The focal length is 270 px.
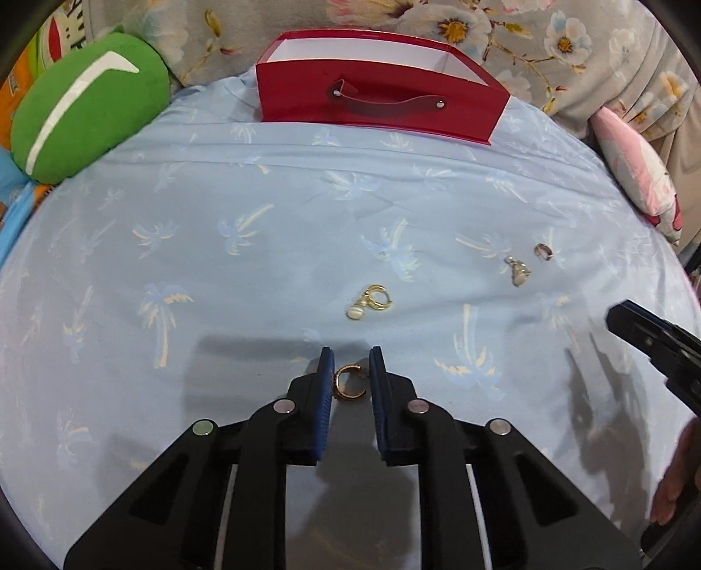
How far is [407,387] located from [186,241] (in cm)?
17.2

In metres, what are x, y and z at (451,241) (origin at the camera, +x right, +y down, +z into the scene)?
(0.074, -0.032, 0.186)

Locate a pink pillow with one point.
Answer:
(635, 176)

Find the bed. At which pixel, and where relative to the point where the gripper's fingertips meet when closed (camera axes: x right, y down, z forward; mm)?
(263, 246), offset (-57, -60, 38)

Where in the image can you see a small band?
(543, 251)

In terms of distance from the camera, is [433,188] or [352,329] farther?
[433,188]

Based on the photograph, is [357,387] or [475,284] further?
[475,284]

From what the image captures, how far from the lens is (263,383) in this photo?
4.67 inches

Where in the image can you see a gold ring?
(349, 382)

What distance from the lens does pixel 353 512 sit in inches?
3.40

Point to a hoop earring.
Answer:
(373,301)

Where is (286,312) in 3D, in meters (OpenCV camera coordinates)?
(-0.035, 0.015, 0.142)

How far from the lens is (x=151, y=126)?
0.991 ft

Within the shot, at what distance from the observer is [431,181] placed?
0.229 meters

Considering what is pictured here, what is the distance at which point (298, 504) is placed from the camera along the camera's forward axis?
8.7cm

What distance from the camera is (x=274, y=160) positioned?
22.9 cm

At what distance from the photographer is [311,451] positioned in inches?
2.54

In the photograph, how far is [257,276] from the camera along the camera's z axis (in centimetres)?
15.4

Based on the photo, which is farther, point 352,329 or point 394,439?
point 352,329

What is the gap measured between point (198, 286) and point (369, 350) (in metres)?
0.108

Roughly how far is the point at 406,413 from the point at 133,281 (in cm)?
18.6

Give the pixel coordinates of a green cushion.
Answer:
(88, 110)

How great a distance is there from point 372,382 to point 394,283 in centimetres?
7.0
